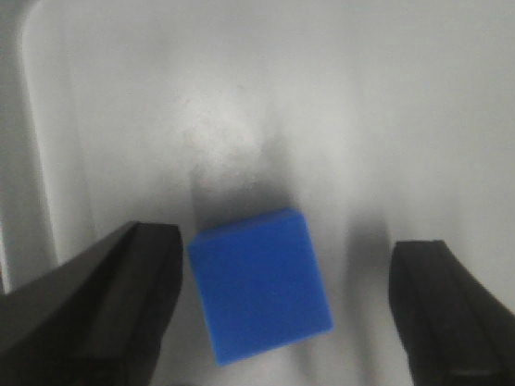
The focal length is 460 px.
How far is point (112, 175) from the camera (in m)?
0.159
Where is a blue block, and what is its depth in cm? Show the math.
Pixel: (261, 283)
Opposite edges: (201, 301), (317, 270)
Apparent span = √((317 - 201)² + (301 - 270)²) = 120 px
Actual span ≈ 3.4 cm
Distance = focal length × actual span / apparent span = 460 × 3.4 / 120 = 13.0 cm
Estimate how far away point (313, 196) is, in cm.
16.0
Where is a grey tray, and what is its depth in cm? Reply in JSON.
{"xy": [37, 94], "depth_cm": 16.1}
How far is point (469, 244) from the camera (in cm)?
17.8
